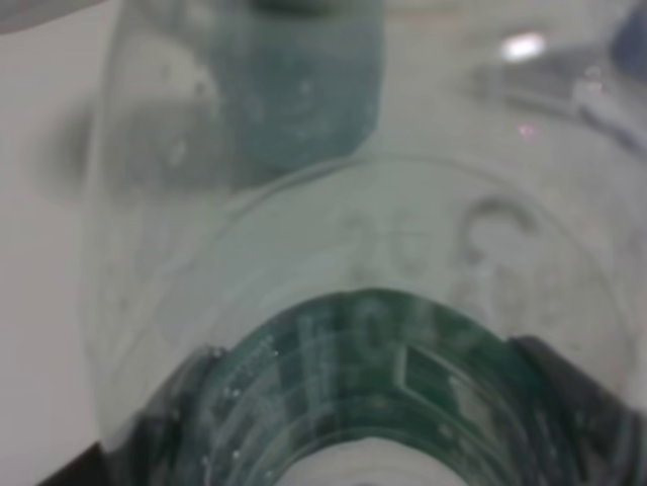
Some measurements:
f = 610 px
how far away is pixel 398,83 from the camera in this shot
29.2 cm

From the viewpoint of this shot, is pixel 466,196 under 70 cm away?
yes

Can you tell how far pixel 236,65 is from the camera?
28.7 cm

